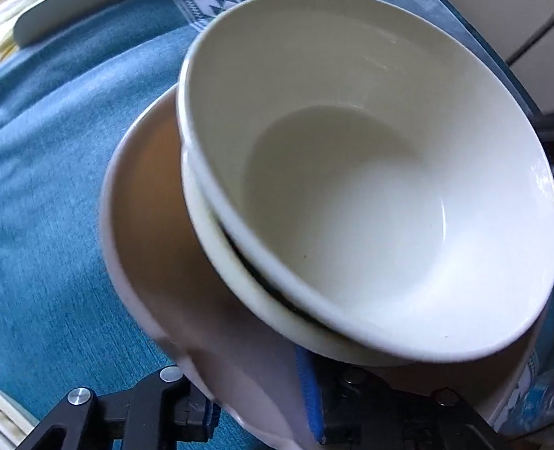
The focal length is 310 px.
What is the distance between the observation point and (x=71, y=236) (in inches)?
4.60

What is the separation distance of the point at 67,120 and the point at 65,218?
58 millimetres

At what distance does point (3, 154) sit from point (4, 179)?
18mm

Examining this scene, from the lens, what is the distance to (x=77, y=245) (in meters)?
0.12

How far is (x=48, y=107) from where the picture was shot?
132mm

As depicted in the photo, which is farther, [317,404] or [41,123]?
[41,123]

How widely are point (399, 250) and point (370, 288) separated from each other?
1.6 centimetres

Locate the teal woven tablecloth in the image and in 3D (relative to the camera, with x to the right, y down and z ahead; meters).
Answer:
(12, 212), at (-0.132, -0.008, 0.114)

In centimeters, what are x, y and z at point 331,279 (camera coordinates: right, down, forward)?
(1.5, 1.5, 8.6)

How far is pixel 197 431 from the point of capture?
0.06 m

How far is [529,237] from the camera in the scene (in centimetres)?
7.1

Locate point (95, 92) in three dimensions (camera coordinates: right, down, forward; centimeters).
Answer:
(-9.9, -7.5, 13.9)

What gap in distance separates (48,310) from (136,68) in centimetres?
13.6

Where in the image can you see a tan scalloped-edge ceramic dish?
(172, 252)

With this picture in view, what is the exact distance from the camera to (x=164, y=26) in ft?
0.52

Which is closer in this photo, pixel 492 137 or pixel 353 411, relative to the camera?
pixel 353 411

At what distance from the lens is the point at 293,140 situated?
0.324ft

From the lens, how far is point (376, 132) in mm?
108
